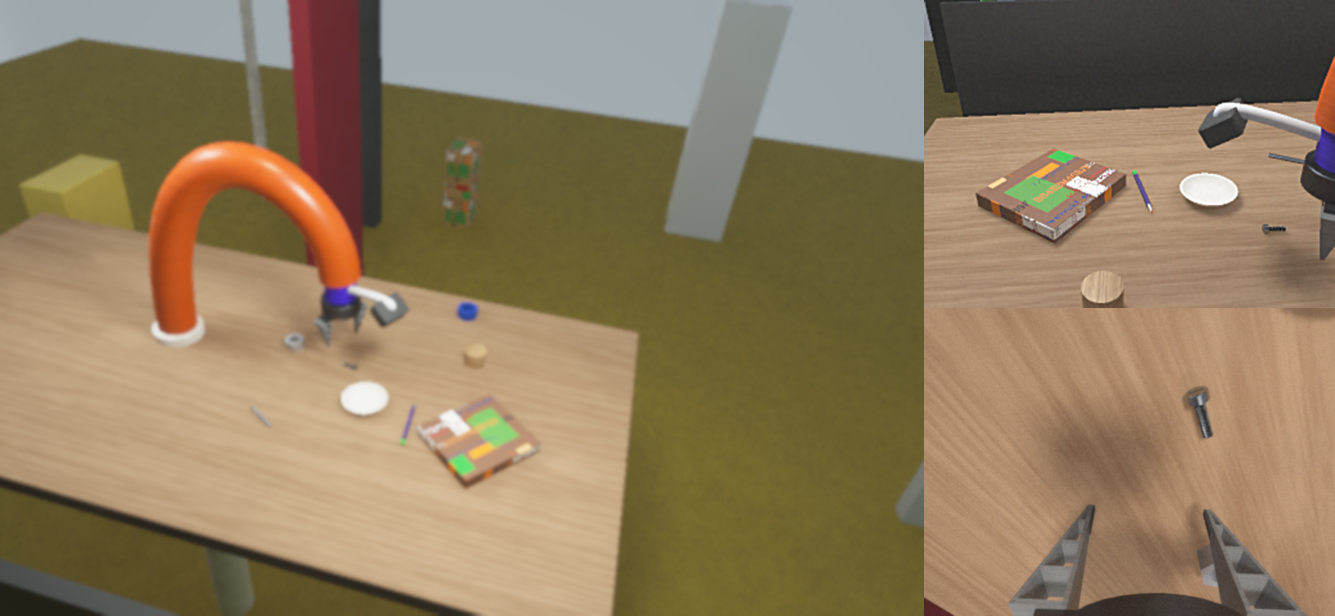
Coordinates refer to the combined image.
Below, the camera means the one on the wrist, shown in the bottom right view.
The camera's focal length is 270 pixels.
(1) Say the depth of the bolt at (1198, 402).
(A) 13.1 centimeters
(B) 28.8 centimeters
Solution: A
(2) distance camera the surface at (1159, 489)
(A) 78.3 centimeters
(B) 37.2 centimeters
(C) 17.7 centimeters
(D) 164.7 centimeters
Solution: C
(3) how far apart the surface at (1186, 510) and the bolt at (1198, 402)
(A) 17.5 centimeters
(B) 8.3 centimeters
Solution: B
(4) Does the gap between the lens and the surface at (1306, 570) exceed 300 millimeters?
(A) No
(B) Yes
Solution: A
